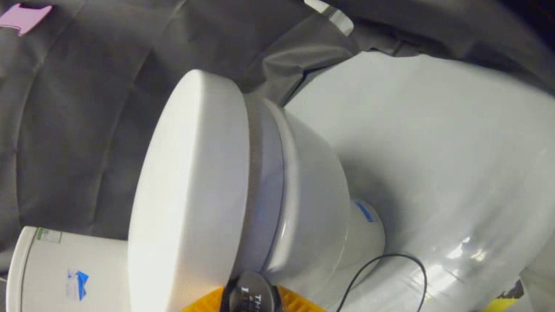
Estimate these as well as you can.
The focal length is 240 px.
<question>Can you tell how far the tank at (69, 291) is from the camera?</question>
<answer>~24.1 cm</answer>
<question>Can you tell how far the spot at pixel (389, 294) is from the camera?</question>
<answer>~31.7 cm</answer>
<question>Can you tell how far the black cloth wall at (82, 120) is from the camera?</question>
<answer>~66.0 cm</answer>
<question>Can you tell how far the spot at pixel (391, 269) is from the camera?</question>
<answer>~35.0 cm</answer>
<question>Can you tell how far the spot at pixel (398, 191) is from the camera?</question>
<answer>~43.4 cm</answer>
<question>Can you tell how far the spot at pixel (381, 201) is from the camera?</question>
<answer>~45.3 cm</answer>
